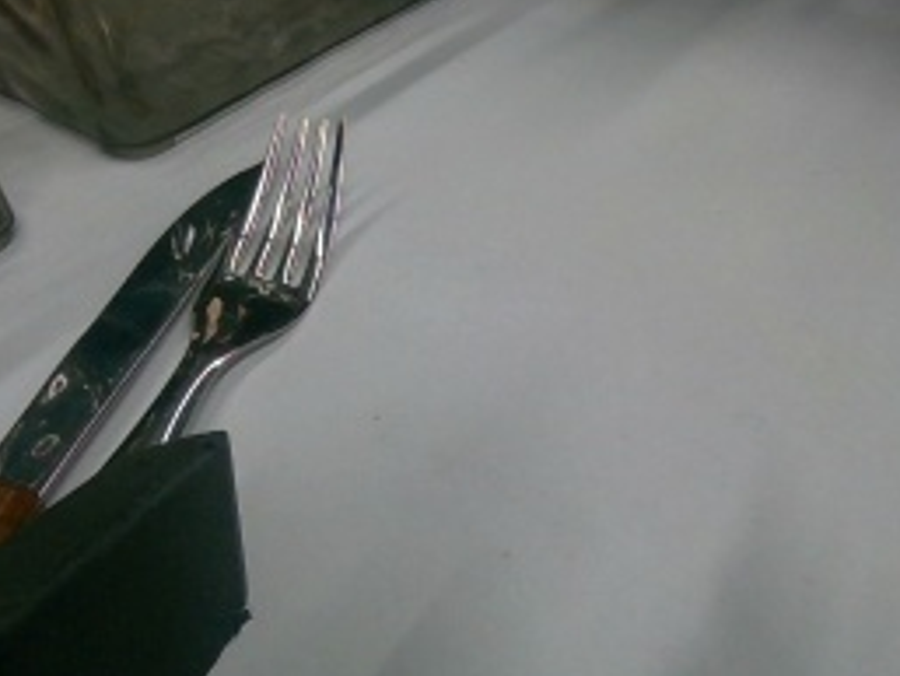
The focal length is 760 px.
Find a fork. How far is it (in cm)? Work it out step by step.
Location: (253, 302)
Edges: (212, 280), (294, 320)
Apparent span = √((294 - 212)² + (320 - 280)²) = 91 px
True span ≈ 2.2 cm
Distance = focal length · true span / apparent span = 760 · 2.2 / 91 = 18.4 cm
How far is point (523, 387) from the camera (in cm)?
16.7
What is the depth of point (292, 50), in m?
0.224
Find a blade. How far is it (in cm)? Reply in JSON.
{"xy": [82, 387], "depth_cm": 14.8}
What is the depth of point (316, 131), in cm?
21.5
